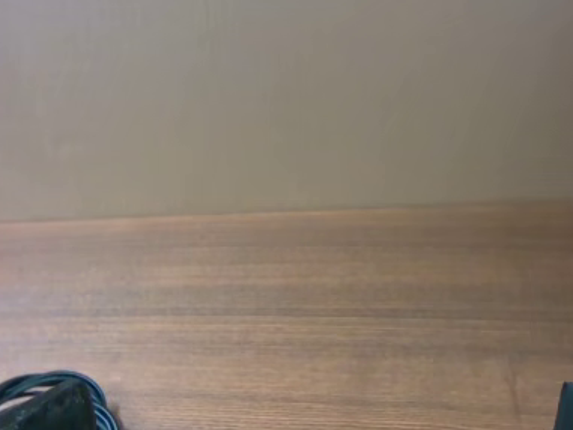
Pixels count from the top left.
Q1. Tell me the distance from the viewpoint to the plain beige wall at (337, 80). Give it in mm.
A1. 572mm

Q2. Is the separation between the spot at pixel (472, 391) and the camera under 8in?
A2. Nope

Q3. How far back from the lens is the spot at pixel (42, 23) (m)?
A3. 0.61m

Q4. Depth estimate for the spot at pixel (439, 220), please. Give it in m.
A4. 0.57m

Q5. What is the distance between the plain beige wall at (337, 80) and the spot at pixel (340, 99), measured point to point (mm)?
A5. 23mm

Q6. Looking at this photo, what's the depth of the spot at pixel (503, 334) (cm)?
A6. 37cm

